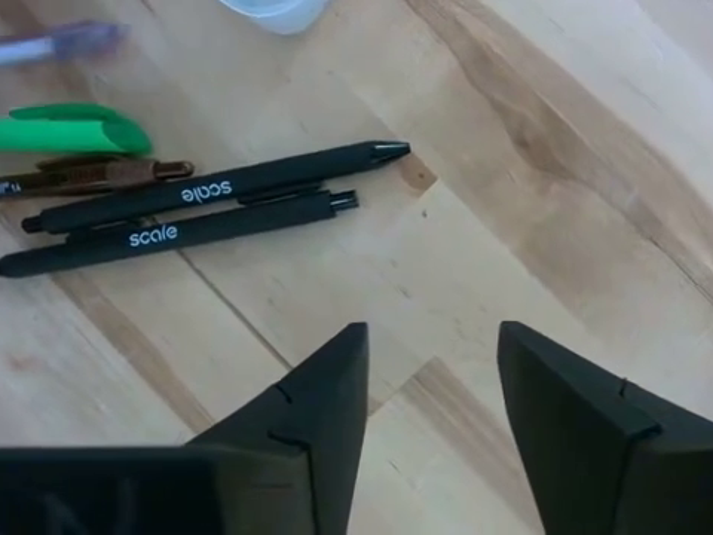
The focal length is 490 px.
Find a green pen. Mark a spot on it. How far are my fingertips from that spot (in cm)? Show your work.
Where the fingertips would meet: at (446, 349), depth ≈ 10.9 cm
Green pen: at (72, 128), depth ≈ 17.1 cm
Forward = object depth - fingertip depth = 17.1 - 10.9 = 6.2 cm
Right of the fingertips ≈ -12.7 cm
Down from the fingertips ≈ -6.8 cm
Total distance = sqrt(forward^2 + right^2 + down^2) = sqrt(6.2^2 + (-12.7)^2 + (-6.8)^2) = 15.7 cm
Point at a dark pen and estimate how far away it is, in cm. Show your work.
Position in the image: (280, 176)
Edge pixels: (24, 228), (408, 148)
Apparent size = sqrt((408 - 24)^2 + (228 - 148)^2) = 392 px
Actual size ≈ 14.5 cm
Depth = focal length * actual size / apparent size = 490 * 14.5 / 392 = 18.1 cm
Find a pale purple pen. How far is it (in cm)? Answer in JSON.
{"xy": [69, 42], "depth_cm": 18.1}
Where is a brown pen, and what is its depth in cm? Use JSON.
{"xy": [79, 176], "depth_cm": 17.6}
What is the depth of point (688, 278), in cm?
16.4
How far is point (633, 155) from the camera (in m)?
0.164
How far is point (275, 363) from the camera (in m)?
0.179
